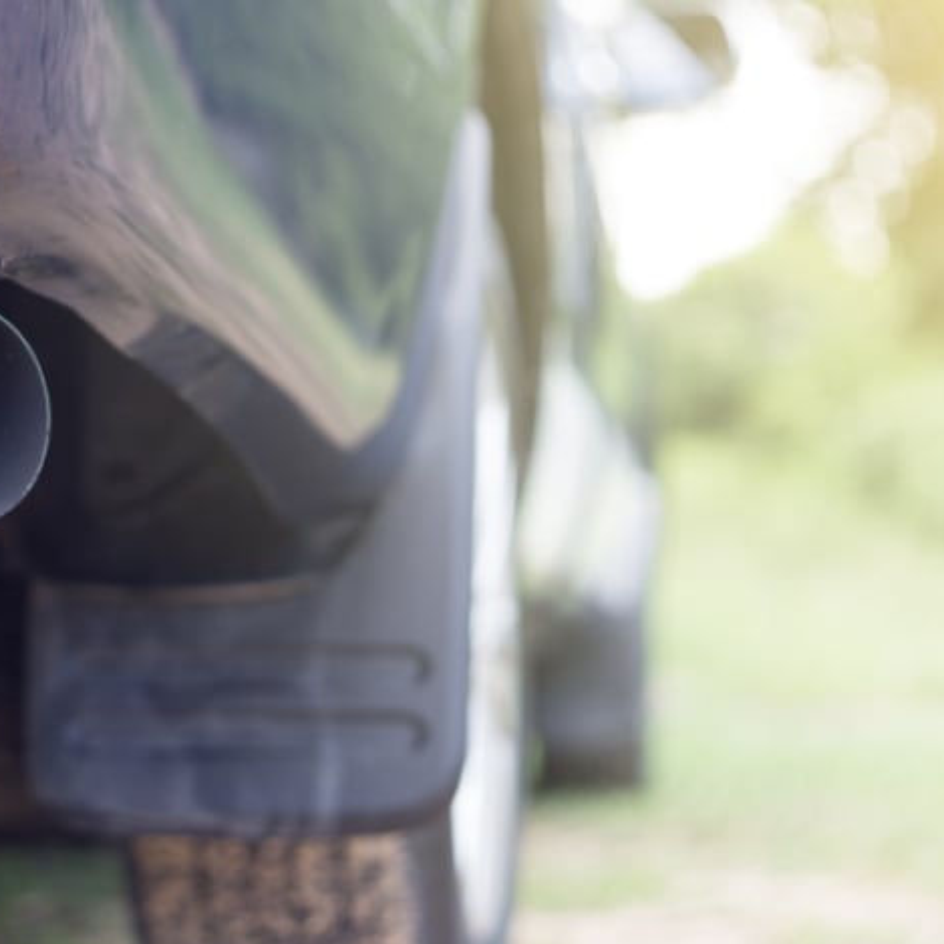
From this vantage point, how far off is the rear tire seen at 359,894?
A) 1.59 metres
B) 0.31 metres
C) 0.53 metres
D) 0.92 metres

A

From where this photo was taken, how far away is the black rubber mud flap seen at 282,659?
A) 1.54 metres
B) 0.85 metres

A

